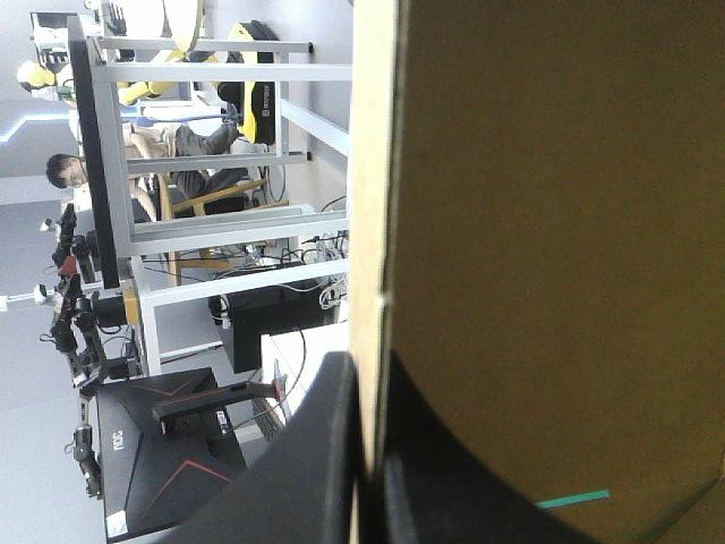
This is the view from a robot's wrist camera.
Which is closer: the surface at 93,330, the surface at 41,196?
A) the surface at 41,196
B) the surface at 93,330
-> B) the surface at 93,330
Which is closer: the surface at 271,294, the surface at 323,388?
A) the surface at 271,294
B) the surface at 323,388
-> B) the surface at 323,388
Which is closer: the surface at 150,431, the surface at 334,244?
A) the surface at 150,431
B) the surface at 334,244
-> A) the surface at 150,431
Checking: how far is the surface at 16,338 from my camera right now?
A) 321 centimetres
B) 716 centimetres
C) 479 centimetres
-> A) 321 centimetres
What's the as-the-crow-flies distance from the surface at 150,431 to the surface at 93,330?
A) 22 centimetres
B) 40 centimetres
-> B) 40 centimetres
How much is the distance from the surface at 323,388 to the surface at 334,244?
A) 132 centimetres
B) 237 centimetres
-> B) 237 centimetres
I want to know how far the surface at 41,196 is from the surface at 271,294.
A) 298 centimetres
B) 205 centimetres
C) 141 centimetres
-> A) 298 centimetres
